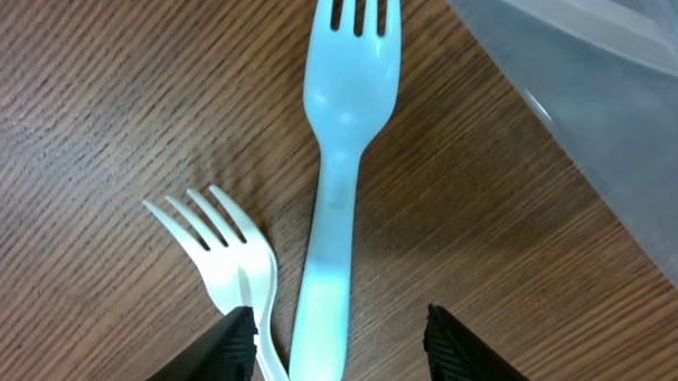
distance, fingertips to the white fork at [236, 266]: 49 mm
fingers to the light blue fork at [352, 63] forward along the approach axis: 32 mm
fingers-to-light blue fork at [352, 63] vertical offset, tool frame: up 60 mm
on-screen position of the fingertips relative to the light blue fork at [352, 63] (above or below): below
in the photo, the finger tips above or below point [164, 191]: below
